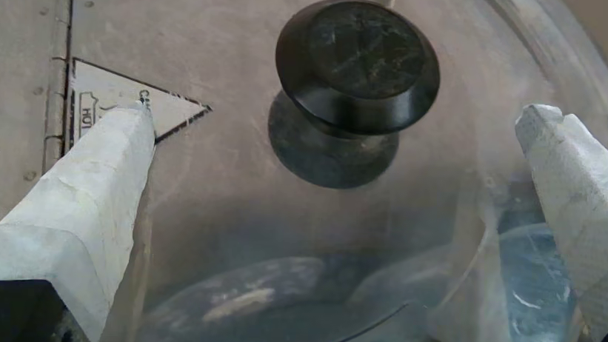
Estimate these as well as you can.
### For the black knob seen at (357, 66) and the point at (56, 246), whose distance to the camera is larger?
The black knob seen at (357, 66) is more distant.

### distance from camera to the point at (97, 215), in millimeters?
The point at (97, 215) sits about 100 millimeters away.

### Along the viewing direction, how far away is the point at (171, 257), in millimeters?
It's 138 millimeters away.

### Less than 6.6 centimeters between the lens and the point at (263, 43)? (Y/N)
N

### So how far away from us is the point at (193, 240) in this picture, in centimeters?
Depth: 14.0 centimeters.

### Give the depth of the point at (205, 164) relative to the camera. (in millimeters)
Looks like 142 millimeters.

